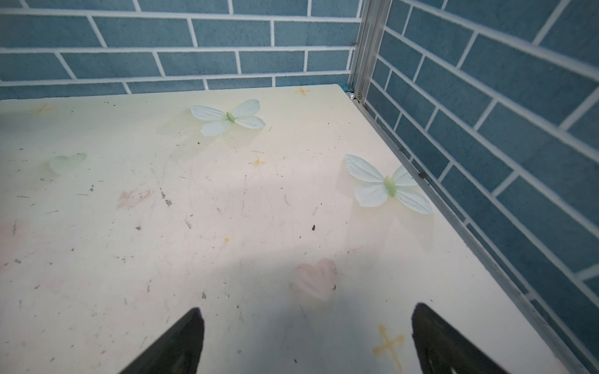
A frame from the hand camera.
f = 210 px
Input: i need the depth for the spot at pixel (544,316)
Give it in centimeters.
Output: Estimated at 21.2 centimeters.
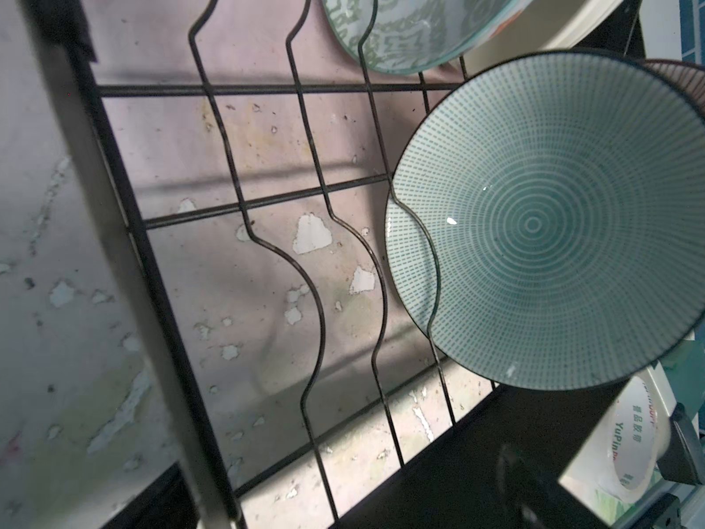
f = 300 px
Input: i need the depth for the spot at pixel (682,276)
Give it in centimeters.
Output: Estimated at 10.6 centimeters.
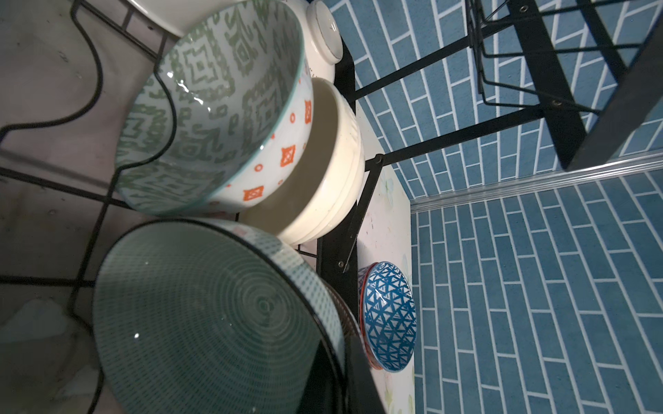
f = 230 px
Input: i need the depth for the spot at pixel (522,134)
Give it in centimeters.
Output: Estimated at 55.6 centimeters.
